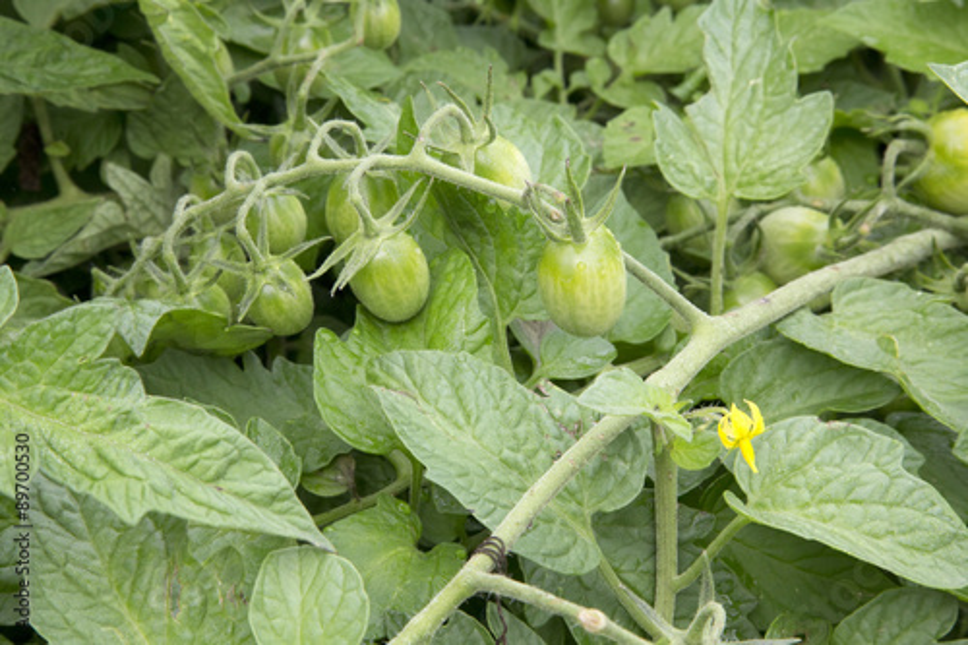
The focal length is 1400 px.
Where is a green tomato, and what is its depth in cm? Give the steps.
Position in the image: (583, 283)
Edge pixels: (581, 336), (595, 229)
Size in pixels = sqrt((595 - 581)^2 + (336 - 229)^2) = 108 px
Actual size ≈ 3.3 cm
Distance = focal length * actual size / size in pixels = 1400 * 3.3 / 108 = 42.8 cm
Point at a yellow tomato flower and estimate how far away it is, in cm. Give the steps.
Position in the image: (742, 430)
Edge pixels: (734, 403), (754, 471)
Size in pixels = sqrt((754 - 734)^2 + (471 - 403)^2) = 71 px
Actual size ≈ 2.1 cm
Distance = focal length * actual size / size in pixels = 1400 * 2.1 / 71 = 41.4 cm
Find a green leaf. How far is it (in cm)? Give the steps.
Position in the image: (504, 448)
Edge pixels: (374, 363), (614, 508)
Size in pixels = sqrt((614 - 374)^2 + (508 - 363)^2) = 280 px
Actual size ≈ 8.7 cm
Distance = focal length * actual size / size in pixels = 1400 * 8.7 / 280 = 43.5 cm
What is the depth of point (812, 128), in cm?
52.0
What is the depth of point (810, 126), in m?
0.52
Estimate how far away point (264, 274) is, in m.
0.47
